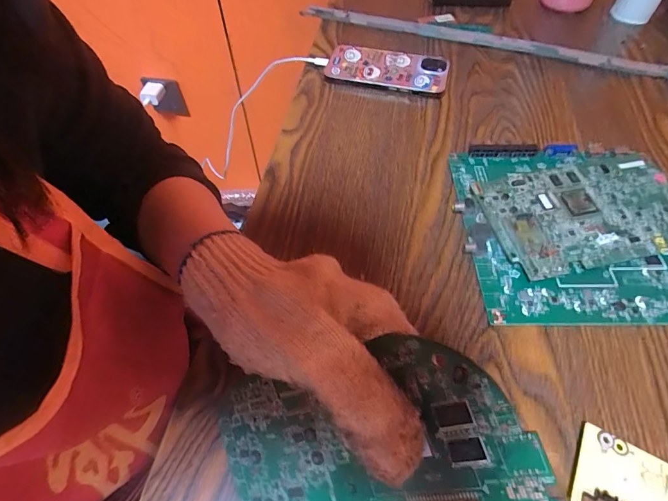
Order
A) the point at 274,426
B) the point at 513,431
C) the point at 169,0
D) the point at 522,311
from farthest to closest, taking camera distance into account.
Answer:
the point at 169,0 → the point at 522,311 → the point at 274,426 → the point at 513,431

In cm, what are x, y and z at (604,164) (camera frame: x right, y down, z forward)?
(24.7, -7.9, 34.6)

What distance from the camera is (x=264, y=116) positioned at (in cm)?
95.5

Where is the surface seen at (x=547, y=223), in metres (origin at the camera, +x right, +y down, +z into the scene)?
(0.177, -0.022, 0.314)

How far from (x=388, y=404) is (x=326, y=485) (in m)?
0.07

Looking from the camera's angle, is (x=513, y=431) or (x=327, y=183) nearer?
(x=513, y=431)

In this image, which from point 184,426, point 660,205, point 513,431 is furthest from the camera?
point 660,205

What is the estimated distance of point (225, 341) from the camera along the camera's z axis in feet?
0.55

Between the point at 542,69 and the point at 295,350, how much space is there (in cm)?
46.2

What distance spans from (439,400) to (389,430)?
0.079 feet

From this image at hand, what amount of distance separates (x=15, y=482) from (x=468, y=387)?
21.9cm

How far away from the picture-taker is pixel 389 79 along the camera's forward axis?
0.44 m

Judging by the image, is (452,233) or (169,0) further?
(169,0)

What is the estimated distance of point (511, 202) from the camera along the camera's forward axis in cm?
32.6

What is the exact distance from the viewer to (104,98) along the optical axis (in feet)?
0.78

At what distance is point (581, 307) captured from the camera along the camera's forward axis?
0.29m

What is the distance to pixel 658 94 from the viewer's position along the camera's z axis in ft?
1.36

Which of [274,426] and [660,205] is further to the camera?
[660,205]

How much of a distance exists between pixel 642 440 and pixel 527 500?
17.1 cm

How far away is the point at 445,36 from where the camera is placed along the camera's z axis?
48.9cm

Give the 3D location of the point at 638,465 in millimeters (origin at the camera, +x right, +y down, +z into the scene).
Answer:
(181, 128, 228)

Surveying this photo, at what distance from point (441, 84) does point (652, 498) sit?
0.39 metres

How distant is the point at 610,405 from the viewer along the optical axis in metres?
0.25
